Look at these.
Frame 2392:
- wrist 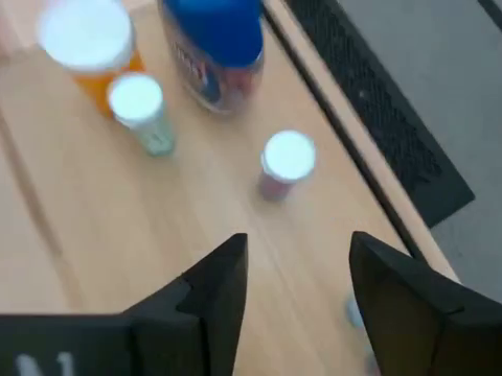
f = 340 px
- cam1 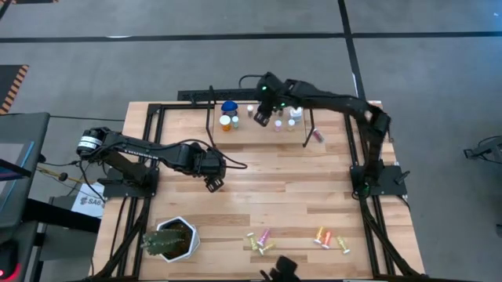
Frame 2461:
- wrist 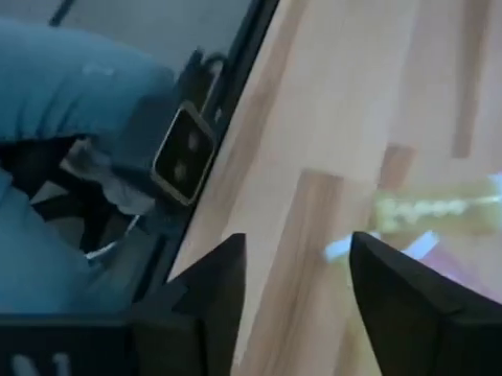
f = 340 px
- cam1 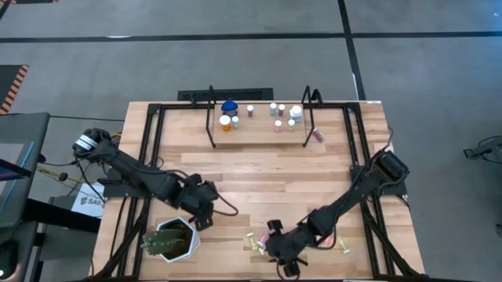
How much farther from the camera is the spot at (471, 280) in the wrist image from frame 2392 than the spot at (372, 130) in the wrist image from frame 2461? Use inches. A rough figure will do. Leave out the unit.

35

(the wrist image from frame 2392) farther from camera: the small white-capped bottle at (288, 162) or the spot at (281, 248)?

spot at (281, 248)

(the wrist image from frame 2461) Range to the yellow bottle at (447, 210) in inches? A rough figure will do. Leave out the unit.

7

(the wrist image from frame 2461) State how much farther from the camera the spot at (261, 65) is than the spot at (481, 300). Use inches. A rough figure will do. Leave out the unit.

7

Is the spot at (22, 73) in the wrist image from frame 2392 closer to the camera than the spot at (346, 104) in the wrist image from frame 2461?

no

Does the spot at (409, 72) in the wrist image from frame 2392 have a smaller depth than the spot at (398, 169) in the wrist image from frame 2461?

no

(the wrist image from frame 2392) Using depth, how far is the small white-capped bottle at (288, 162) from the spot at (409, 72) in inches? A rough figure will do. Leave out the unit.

52

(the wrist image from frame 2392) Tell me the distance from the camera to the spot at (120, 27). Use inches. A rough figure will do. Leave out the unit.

7

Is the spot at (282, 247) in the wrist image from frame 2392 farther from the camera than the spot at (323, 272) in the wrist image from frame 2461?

yes

